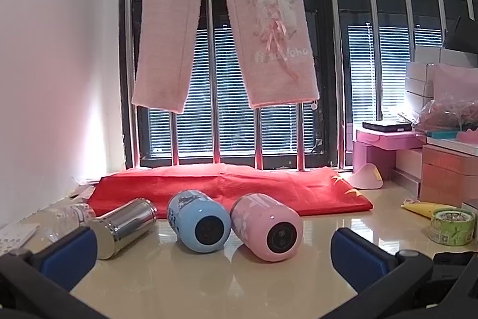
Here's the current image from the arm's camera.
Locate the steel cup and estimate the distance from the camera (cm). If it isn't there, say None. (123,228), 52.8 cm
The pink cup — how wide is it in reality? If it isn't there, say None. 8.2 cm
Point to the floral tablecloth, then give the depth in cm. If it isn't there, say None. None
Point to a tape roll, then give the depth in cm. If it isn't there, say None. (451,224), 46.8 cm
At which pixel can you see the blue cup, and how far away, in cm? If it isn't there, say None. (199,220), 52.5 cm
